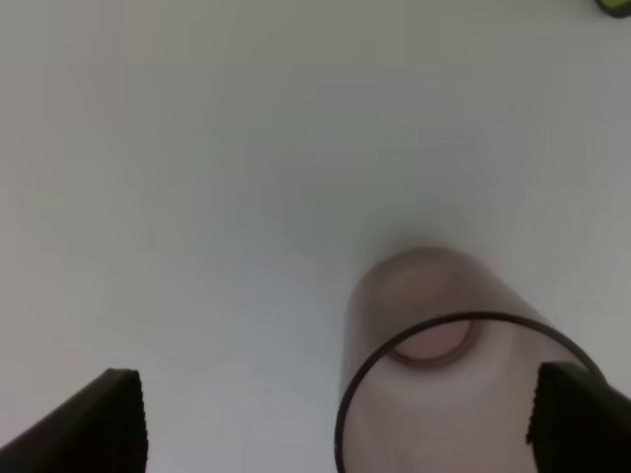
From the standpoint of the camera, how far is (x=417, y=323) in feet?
0.478

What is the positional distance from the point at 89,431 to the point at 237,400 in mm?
150

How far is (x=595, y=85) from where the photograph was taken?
0.218m

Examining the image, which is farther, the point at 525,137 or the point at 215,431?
the point at 215,431

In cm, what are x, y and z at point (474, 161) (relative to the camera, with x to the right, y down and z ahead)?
(5.7, -3.0, 22.3)

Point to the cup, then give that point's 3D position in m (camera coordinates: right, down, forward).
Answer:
[444,365], at (0.050, 0.051, 0.244)

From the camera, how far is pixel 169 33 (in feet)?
0.715

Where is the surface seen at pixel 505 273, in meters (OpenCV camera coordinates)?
(0.071, 0.013, 0.231)

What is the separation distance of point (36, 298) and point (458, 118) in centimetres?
17.7

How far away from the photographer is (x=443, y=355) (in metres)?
0.246

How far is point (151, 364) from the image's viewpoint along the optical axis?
241 millimetres

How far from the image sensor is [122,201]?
229mm

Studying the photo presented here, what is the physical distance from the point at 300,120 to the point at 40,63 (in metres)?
0.097

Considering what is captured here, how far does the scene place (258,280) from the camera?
233mm

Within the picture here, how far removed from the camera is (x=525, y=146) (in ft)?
0.727
